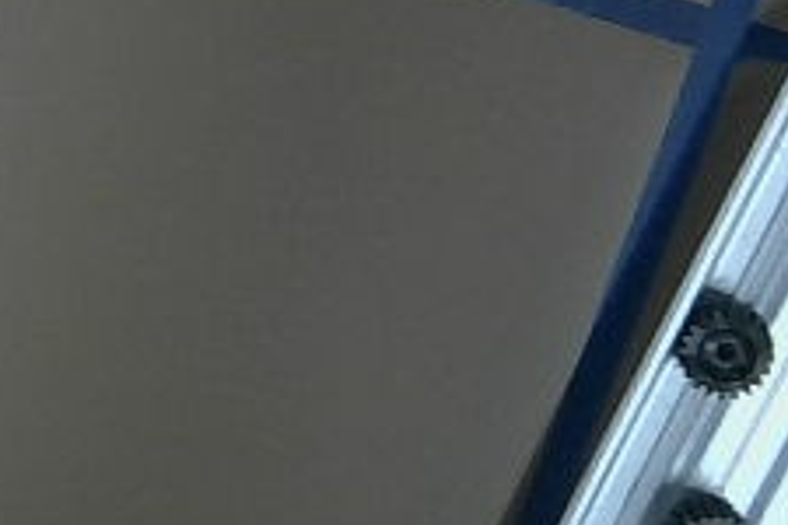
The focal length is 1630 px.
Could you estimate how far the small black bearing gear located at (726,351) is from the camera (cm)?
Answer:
~37.7 centimetres.
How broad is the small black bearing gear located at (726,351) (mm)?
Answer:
~21 millimetres.
